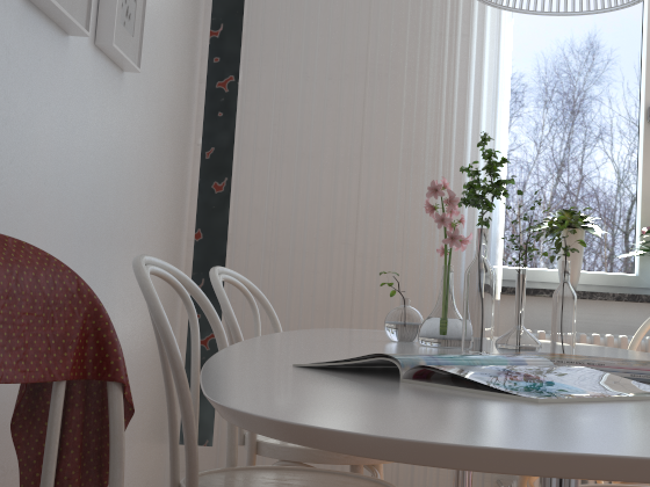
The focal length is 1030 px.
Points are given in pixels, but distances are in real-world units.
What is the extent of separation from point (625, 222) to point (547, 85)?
0.65 m

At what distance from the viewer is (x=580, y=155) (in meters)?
4.19

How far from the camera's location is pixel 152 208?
10.9 ft

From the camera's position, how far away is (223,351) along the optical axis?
153 centimetres

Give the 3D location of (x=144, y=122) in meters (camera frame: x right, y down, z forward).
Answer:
(-0.55, -0.37, 3.13)

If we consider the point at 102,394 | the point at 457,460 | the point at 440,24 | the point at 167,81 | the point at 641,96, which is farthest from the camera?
the point at 641,96

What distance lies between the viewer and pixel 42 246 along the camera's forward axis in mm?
2243

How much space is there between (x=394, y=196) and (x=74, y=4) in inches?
74.9

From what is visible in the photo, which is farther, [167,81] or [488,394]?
[167,81]

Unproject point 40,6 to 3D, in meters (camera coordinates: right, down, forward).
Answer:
(-0.58, -0.48, 2.09)

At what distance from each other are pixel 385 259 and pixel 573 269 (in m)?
0.73

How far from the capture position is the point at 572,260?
3917mm

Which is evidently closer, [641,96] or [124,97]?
[124,97]

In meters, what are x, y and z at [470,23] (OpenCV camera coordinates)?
(0.56, -0.85, 3.91)

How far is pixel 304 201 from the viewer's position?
12.8 ft

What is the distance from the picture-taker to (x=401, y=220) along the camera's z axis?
387 centimetres

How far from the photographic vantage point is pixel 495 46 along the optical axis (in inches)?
153

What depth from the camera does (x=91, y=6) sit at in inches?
91.4

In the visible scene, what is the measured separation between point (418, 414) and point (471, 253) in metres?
3.07

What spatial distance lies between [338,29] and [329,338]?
1.99m

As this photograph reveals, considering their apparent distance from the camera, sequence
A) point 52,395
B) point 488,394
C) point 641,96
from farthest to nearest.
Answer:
1. point 641,96
2. point 52,395
3. point 488,394

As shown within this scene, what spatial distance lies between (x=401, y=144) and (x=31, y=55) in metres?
2.02

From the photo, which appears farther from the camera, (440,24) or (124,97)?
(440,24)
